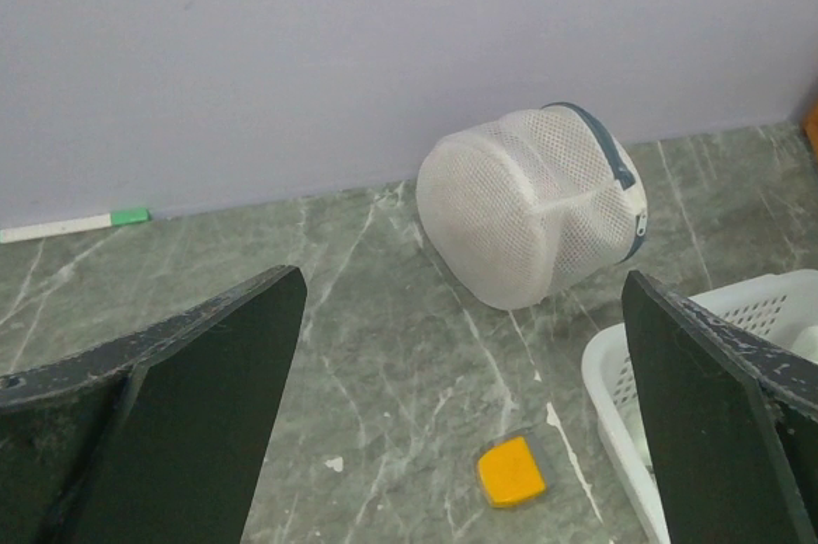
**Question:** Determine which is closer to the fingertips between the white basket at (775, 304) and the small yellow block at (511, 480).
[A] the white basket
[B] the small yellow block
**Answer:** [B]

